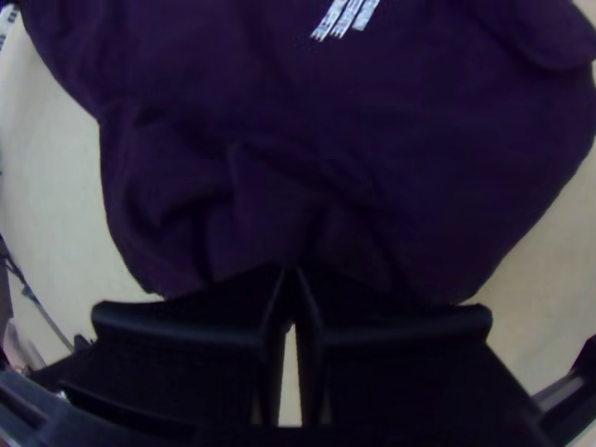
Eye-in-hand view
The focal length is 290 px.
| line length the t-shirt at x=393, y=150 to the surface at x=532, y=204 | 7.9 cm. |
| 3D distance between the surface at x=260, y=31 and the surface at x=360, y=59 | 5.7 cm. |
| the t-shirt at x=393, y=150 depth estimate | 11.9 cm. |
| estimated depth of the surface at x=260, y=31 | 12.6 cm. |
